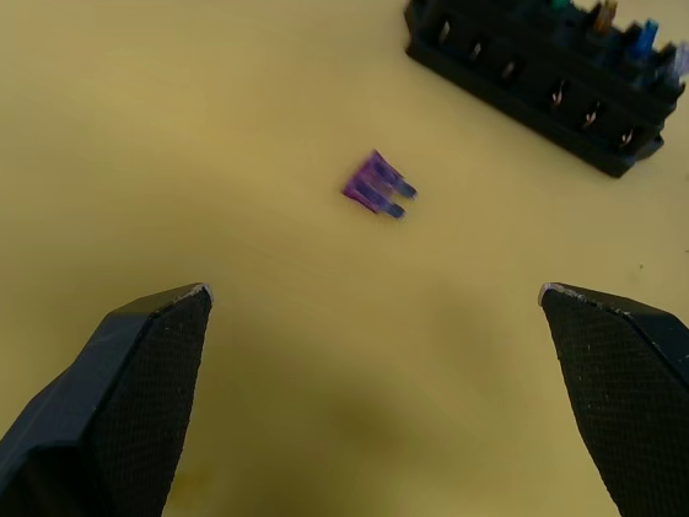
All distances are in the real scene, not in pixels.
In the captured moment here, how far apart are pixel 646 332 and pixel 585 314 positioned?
0.017 m

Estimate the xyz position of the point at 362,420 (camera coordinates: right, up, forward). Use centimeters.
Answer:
(0.4, -3.6, 10.8)

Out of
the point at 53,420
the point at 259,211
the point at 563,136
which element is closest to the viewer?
the point at 53,420

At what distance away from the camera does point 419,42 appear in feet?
0.594

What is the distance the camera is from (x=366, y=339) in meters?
0.121

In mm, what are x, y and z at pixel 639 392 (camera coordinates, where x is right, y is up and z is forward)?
(43, -20, 72)

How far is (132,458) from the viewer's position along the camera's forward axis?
0.211 ft

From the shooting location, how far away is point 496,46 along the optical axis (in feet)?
0.577

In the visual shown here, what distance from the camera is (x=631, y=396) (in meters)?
0.074

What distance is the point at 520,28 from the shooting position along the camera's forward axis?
0.561 ft

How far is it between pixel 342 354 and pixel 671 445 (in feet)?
0.224

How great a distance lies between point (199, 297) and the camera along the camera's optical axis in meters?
0.092

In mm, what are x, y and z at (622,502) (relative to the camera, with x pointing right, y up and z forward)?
(42, -37, 74)

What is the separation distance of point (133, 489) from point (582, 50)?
0.186m

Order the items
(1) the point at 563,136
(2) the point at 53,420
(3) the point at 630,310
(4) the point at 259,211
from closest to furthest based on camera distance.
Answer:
(2) the point at 53,420
(3) the point at 630,310
(4) the point at 259,211
(1) the point at 563,136

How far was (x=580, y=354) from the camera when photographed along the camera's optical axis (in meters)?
0.089

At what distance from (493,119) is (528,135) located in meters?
0.015

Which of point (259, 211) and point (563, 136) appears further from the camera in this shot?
point (563, 136)

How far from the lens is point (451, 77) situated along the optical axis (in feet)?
0.608

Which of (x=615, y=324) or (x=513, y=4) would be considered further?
(x=513, y=4)

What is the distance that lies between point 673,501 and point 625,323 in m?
0.025

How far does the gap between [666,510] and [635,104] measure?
15.0 cm

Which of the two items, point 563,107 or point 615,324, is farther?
point 563,107
